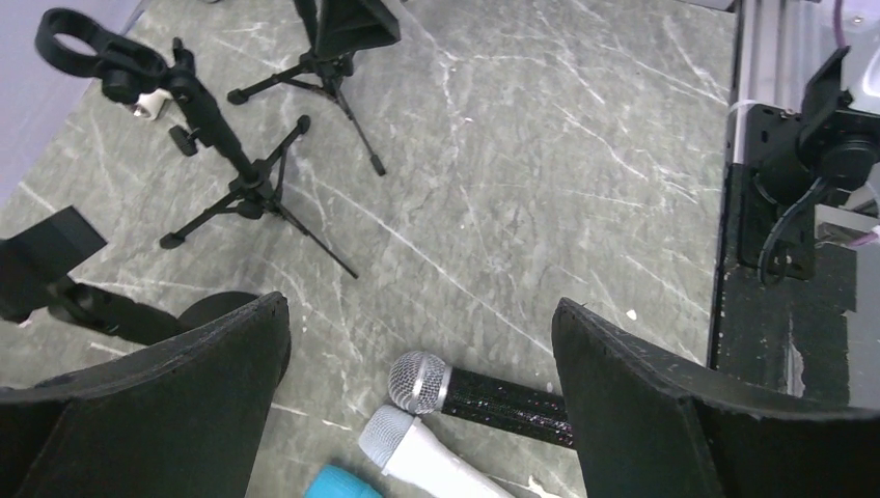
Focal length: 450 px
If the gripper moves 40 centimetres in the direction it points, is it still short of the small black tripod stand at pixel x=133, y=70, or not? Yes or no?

No

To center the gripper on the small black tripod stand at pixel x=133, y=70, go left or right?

Left

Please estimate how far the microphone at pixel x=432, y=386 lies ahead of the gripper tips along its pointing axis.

~6 centimetres

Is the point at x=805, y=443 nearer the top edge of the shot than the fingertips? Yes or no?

No

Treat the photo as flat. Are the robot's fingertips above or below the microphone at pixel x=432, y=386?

Above

